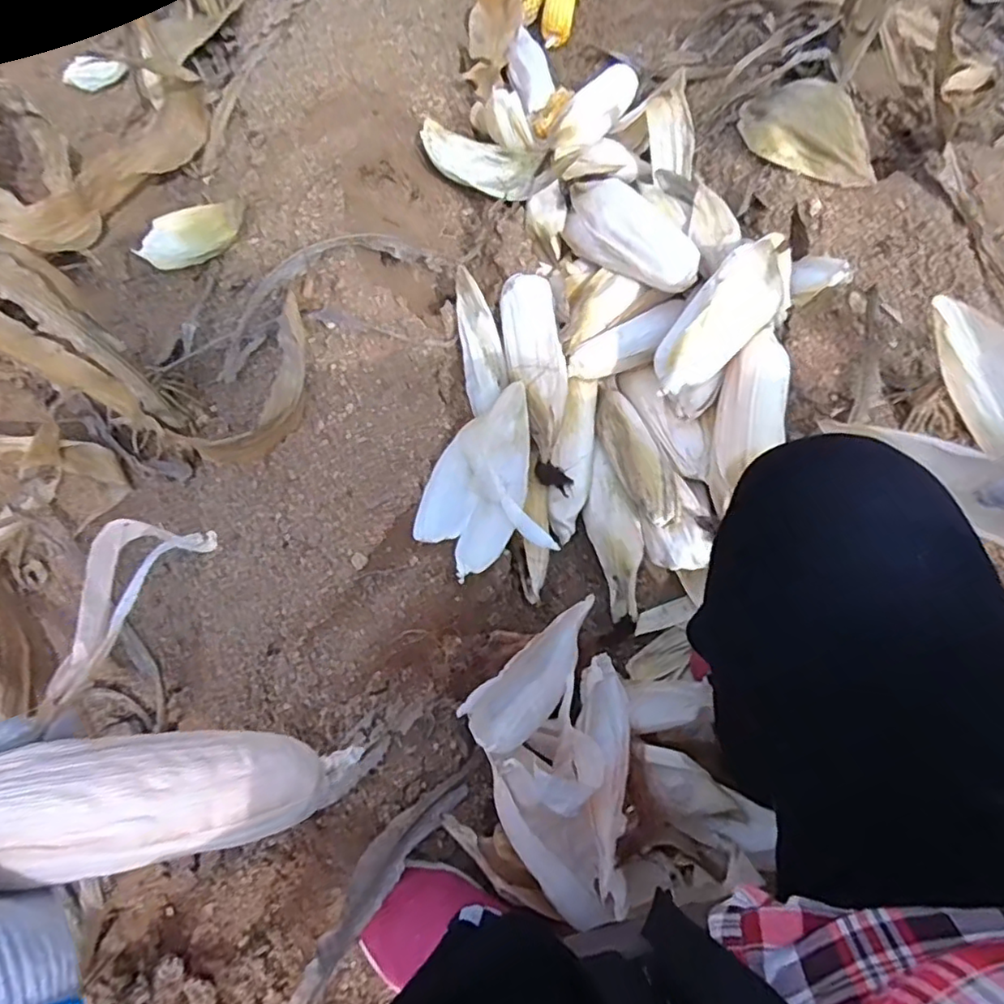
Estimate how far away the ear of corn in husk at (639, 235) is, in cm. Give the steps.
Edges: (570, 207), (699, 267)
Real size ≈ 18.7 cm
Size in pixels = √((699 − 570)² + (267 − 207)²) = 142 px
Focal length ≈ 610 px
Distance = focal length × real size / size in pixels = 610 × 18.7 / 142 = 80.3 cm
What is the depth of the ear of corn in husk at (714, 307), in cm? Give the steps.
Edges: (787, 248), (664, 394)
Real size ≈ 22.6 cm
Size in pixels = √((787 − 664)² + (394 − 248)²) = 191 px
Distance = focal length × real size / size in pixels = 610 × 22.6 / 191 = 72.2 cm
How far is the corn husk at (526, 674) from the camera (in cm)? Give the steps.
Edges: (458, 716), (593, 595)
Real size ≈ 18.1 cm
Size in pixels = √((593 − 458)² + (716 − 595)²) = 181 px
Distance = focal length × real size / size in pixels = 610 × 18.1 / 181 = 61.0 cm
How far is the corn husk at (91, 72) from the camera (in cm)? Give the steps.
Edges: (64, 69), (121, 80)
Real size ≈ 9.3 cm
Size in pixels = √((121 − 64)² + (80 − 69)²) = 58 px
Distance = focal length × real size / size in pixels = 610 × 9.3 / 58 = 97.8 cm
